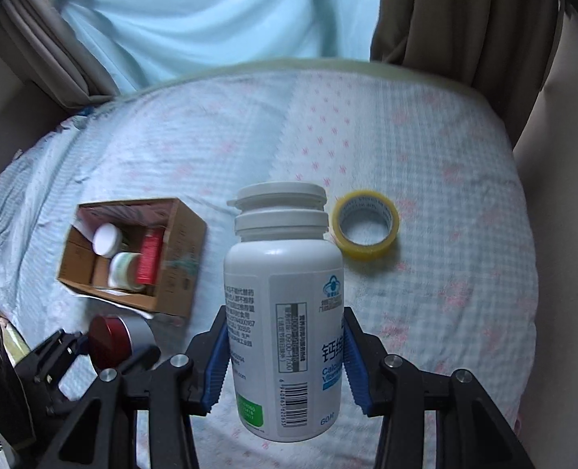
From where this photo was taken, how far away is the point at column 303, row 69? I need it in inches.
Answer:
20.5 in
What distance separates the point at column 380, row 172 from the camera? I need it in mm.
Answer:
384 mm
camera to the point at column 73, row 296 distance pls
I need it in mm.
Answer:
420 mm
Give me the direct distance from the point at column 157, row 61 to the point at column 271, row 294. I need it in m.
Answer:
1.223 m
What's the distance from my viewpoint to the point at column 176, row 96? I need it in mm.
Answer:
599 mm
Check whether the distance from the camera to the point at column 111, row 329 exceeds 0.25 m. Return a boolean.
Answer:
false
